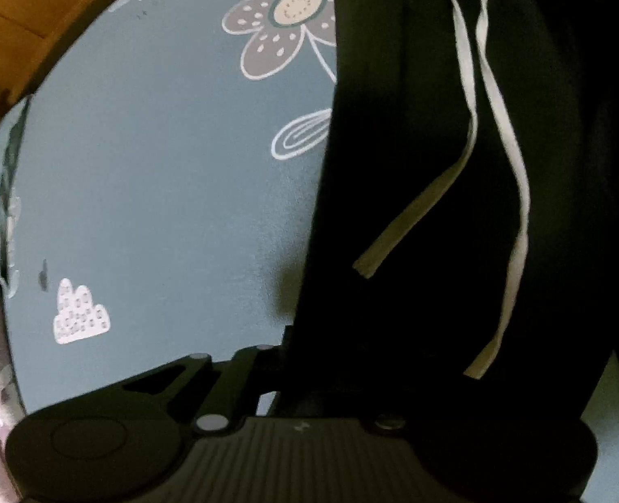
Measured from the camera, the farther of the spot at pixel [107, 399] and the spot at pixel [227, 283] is the spot at pixel [227, 283].
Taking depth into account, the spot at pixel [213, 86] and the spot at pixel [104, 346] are 0.24 metres apart.
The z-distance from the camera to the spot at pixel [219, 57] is 0.21 metres.
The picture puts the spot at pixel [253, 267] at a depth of 0.18 metres.
